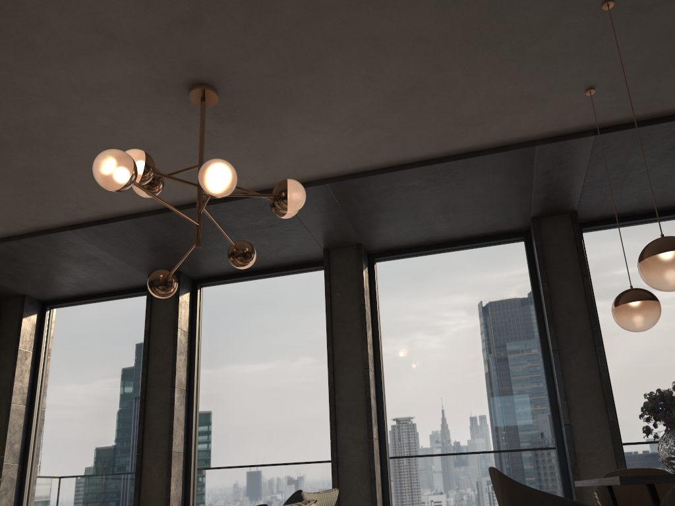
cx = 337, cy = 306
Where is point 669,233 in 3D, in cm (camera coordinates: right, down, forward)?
(288, -63, 505)

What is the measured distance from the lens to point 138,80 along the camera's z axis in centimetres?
333

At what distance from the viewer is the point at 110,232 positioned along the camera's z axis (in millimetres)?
5060

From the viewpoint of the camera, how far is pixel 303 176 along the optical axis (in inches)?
173

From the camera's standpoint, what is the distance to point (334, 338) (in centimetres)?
533

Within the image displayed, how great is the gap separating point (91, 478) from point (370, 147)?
434cm

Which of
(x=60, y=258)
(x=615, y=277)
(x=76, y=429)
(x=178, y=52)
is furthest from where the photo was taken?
(x=76, y=429)

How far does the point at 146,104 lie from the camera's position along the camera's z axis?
354cm

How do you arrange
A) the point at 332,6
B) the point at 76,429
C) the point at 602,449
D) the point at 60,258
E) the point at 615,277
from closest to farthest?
the point at 332,6 → the point at 602,449 → the point at 615,277 → the point at 60,258 → the point at 76,429

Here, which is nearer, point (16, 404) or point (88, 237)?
point (88, 237)

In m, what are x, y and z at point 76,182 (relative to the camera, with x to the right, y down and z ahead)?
(-1.96, -0.93, 4.36)

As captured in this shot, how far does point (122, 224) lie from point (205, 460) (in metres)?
2.35

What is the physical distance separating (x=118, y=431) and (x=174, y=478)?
38.9 inches

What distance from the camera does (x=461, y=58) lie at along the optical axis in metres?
3.27

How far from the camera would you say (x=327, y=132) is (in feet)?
12.8

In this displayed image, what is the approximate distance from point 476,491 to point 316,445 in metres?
1.46

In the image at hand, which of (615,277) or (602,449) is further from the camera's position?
(615,277)

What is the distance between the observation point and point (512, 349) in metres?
5.13

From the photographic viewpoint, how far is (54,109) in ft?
11.6

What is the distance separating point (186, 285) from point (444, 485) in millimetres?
3224

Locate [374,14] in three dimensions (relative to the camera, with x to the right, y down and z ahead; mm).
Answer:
(185, -1478, 2950)

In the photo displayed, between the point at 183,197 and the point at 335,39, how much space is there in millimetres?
2041
